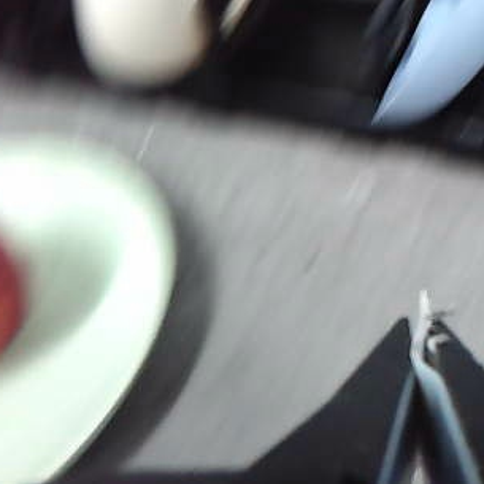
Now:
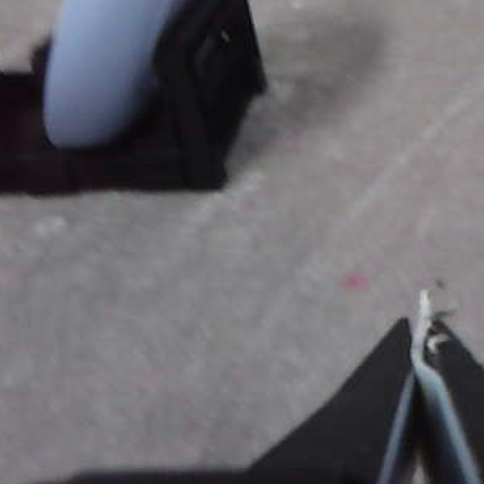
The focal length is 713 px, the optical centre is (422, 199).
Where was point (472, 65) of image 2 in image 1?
out of view
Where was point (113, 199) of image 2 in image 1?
[412, 168]
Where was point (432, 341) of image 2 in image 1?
on the gripper
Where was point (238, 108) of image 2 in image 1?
out of view
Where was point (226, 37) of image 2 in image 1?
out of view
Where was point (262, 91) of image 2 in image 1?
out of view
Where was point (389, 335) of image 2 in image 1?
on the gripper
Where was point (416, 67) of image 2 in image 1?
out of view
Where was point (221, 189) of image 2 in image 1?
out of view
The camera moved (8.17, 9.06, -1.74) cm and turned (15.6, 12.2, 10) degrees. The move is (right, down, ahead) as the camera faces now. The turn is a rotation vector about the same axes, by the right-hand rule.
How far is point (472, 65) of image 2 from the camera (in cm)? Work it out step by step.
Match in image 1: out of view, so can't triangulate
Depth ≈ 46.3 cm
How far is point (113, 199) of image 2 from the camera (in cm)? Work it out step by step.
Match in image 1: (412, 168)
Lens distortion: small
With the camera's turn undone = (412, 168) rotated by (-15.6, -12.2, -10) degrees = (267, 383)
Disparity in y = 383 - 199 = 184 px
Pixels from centre = 383 - 199 = 184 px
Depth = (focal length · move down - pixels from centre · move ahead) / disparity = (713 · 9.06 - 184 · (-1.74)) / 184 = (6459.78 - (-320.16)) / 184 = 6779.94 / 184 = 36.8 cm
